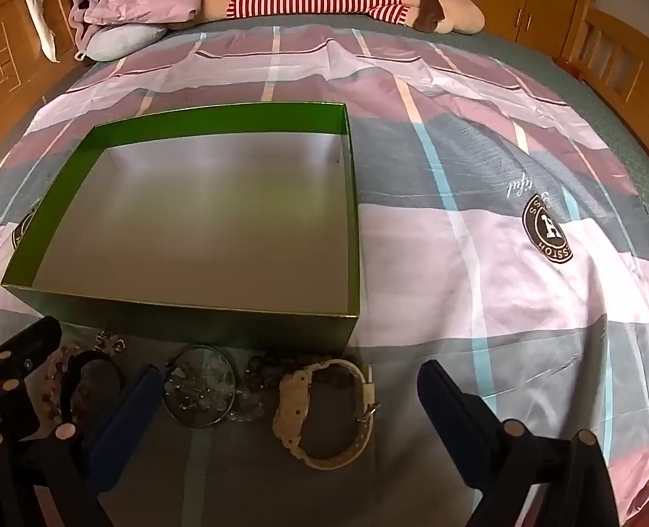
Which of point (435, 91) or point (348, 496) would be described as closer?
point (348, 496)

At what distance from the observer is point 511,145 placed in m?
0.329

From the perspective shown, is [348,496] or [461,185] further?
[461,185]

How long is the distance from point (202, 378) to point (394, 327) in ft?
0.479

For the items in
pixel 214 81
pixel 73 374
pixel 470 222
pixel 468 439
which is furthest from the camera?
pixel 214 81

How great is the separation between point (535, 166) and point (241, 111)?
1.167 ft

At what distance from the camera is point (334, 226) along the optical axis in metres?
0.270

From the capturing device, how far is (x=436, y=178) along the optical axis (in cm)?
31.6

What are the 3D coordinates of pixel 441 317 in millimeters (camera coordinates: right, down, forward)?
(94, 42, 231)

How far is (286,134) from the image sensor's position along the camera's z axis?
0.286 metres

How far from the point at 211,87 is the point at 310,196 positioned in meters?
0.308

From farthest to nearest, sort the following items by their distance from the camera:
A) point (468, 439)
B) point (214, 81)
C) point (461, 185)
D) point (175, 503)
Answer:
point (214, 81)
point (461, 185)
point (175, 503)
point (468, 439)

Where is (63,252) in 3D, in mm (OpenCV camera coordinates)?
(-251, -15, 219)

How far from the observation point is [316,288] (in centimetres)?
23.7

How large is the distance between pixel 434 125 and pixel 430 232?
0.181m

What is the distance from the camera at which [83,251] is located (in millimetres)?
241

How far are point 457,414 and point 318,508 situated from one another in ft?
0.462

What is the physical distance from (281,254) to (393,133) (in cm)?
22.4

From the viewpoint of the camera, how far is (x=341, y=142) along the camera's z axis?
285 millimetres

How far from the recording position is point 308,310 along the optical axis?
0.227 metres

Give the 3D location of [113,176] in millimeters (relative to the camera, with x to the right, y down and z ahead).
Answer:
(-252, -111, 299)

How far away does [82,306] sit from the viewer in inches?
6.48

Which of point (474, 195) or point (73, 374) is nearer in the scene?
point (73, 374)
